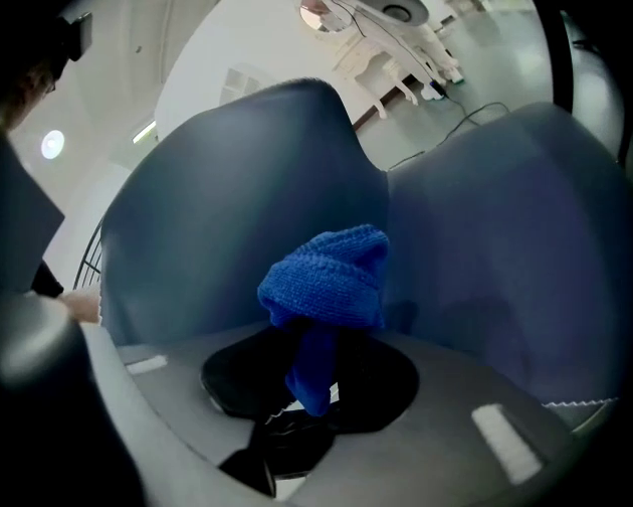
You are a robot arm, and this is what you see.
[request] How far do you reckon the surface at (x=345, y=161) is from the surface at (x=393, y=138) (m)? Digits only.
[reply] 1.259
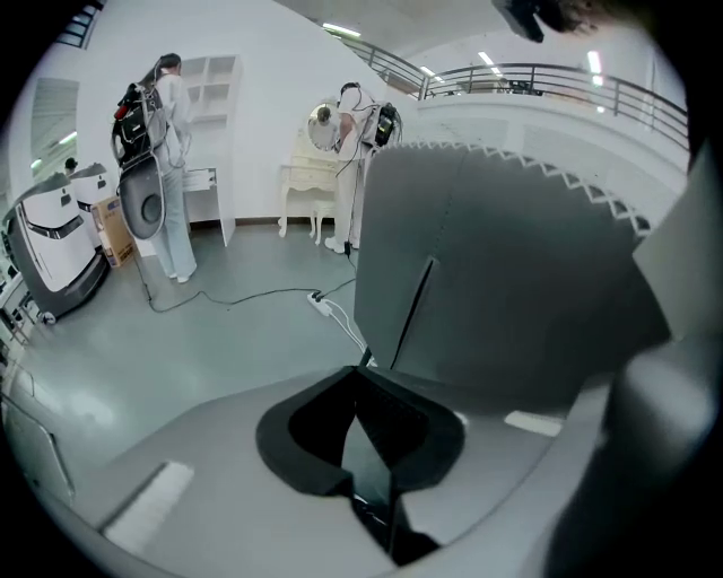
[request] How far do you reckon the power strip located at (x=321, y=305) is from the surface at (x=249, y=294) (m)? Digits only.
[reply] 0.490
